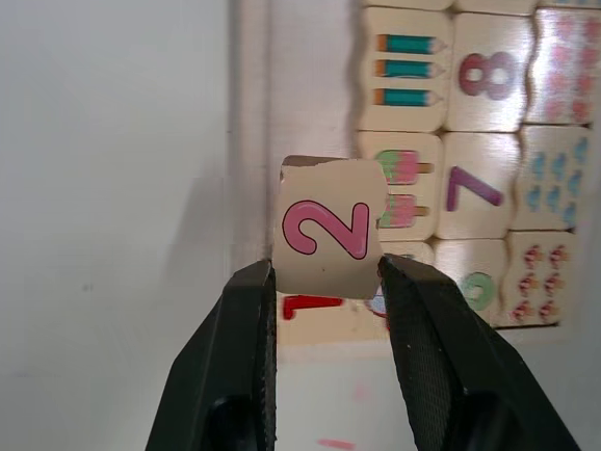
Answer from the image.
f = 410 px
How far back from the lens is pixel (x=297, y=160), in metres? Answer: around 0.105 m
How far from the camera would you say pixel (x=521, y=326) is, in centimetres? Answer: around 15.6 cm
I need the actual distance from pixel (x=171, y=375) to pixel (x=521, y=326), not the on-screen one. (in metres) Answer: around 0.140 m
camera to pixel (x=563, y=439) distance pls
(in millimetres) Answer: around 54 mm
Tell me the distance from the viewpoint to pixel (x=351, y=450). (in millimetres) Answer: around 157 mm
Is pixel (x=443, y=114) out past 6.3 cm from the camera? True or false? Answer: true
